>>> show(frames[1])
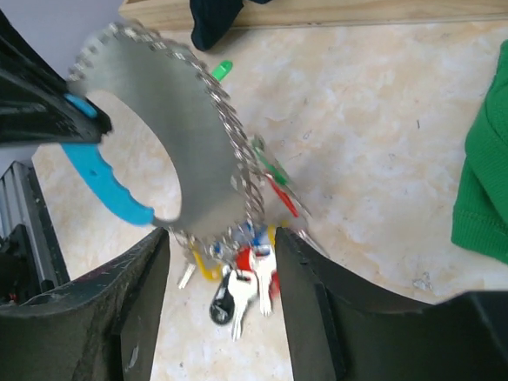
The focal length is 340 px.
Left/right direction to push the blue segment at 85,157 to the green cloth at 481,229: right.
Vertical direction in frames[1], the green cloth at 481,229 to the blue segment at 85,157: up.
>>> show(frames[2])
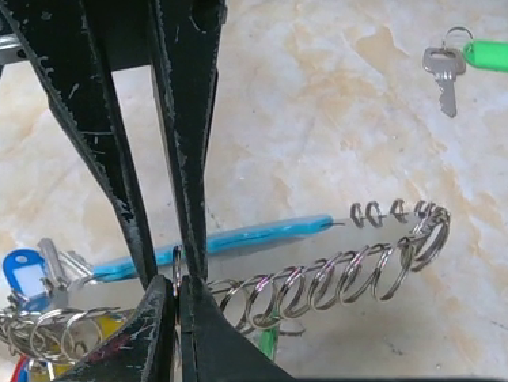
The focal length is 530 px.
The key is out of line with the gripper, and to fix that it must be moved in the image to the left.
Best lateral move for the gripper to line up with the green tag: right.
